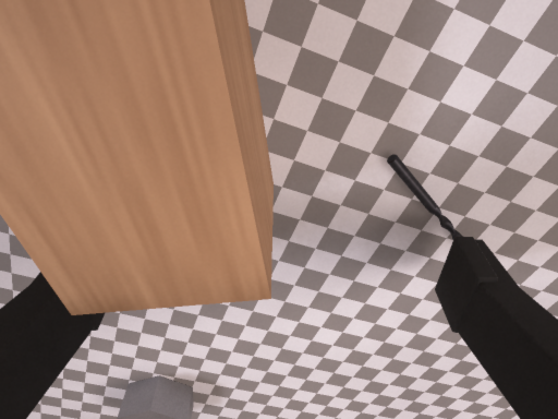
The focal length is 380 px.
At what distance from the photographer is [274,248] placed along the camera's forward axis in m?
0.14

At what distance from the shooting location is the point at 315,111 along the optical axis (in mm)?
107

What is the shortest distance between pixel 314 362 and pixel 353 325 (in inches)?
1.27

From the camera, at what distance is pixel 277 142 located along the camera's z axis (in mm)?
112

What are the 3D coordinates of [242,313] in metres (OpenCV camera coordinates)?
(-0.015, 0.043, 0.160)

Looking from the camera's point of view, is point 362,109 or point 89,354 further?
point 89,354

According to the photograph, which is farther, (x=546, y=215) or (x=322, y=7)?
(x=546, y=215)

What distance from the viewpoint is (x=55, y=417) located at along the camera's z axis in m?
0.21

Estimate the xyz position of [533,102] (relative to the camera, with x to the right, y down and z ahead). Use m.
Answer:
(0.070, -0.029, 0.105)

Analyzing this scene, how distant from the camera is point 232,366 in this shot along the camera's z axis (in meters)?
0.18

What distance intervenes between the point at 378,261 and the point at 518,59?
76mm

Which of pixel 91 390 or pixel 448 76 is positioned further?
pixel 91 390

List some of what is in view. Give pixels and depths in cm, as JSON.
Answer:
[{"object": "nut", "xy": [157, 399], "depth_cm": 17.9}, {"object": "block", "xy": [135, 152], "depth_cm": 6.2}]

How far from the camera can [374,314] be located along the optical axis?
0.16 m

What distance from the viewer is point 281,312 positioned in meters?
0.16

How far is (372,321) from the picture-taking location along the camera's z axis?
16.3cm

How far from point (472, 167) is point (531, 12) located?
0.04m

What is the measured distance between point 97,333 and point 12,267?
0.148 feet
